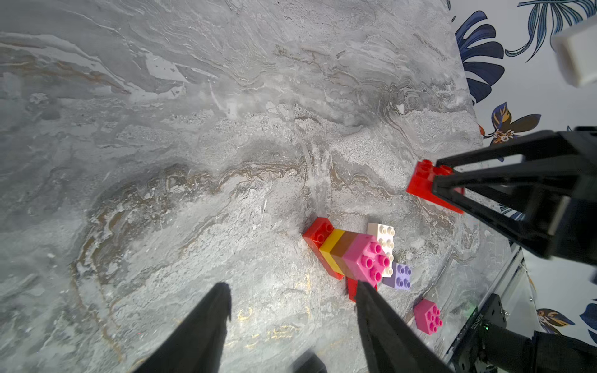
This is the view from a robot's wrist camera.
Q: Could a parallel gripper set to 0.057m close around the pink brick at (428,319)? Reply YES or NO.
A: YES.
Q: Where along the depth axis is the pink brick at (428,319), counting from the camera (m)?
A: 0.314m.
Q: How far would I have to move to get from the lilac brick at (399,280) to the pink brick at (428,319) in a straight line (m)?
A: 0.092m.
